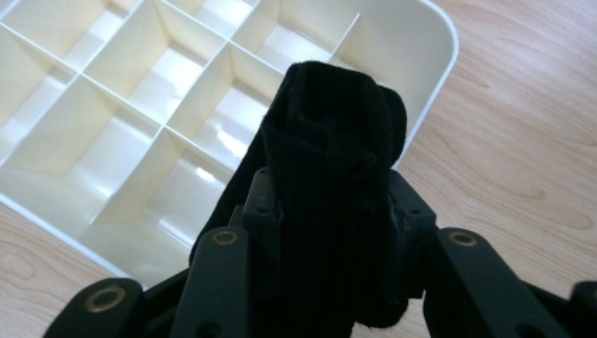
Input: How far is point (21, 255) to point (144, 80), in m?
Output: I get 0.139 m.
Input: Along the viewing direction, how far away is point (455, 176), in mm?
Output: It's 228 mm away.
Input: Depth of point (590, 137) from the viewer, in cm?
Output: That's 24.3 cm.
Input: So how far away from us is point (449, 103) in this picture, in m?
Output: I'd estimate 0.239 m.
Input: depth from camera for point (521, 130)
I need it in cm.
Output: It's roughly 24.0 cm from the lens.
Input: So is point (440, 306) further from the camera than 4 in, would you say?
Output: no
